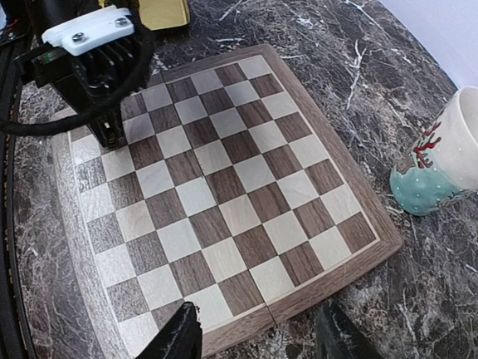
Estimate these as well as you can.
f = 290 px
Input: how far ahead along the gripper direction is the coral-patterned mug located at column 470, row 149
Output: That'd be 11.1 centimetres.
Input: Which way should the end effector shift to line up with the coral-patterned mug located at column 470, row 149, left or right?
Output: Right for the coral-patterned mug located at column 470, row 149.
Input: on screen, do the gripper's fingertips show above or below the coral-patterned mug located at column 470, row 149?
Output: In the picture, the gripper's fingertips are below the coral-patterned mug located at column 470, row 149.
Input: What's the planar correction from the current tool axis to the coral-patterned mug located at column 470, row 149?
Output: Go 16.9 centimetres to the right and 2.4 centimetres up.
